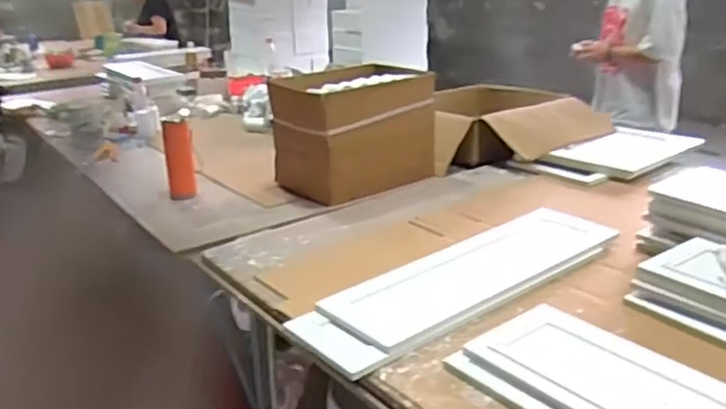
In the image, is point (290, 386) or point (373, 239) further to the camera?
point (290, 386)

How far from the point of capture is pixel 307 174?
5.327 feet

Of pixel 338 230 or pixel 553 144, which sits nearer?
pixel 338 230

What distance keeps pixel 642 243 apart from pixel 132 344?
1.156m

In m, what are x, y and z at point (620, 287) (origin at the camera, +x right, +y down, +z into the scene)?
(0.432, 0.140, 1.127)

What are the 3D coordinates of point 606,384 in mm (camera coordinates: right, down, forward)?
(310, 229, 855)

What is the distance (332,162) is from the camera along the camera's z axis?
1.552m

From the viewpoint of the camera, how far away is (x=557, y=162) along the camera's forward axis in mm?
1721

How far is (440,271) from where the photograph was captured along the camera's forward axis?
1.179 metres

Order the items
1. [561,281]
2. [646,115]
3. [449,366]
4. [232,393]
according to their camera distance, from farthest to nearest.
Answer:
[646,115], [232,393], [561,281], [449,366]

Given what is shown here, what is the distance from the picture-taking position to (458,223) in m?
1.434

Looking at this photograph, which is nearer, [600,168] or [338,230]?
[338,230]

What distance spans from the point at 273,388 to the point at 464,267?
631 mm

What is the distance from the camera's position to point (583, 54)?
2.495 meters

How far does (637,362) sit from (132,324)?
118.7 cm

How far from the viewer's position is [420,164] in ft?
5.659

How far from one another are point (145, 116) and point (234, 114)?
15.81 inches

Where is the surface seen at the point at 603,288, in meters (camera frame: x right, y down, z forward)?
(0.404, 0.142, 1.129)

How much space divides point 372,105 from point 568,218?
1.777 ft

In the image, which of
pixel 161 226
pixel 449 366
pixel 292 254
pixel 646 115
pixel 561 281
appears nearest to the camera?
pixel 449 366

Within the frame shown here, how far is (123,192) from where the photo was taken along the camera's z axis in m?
1.667

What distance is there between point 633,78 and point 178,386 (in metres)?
1.884

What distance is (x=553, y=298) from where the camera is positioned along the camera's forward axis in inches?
43.23
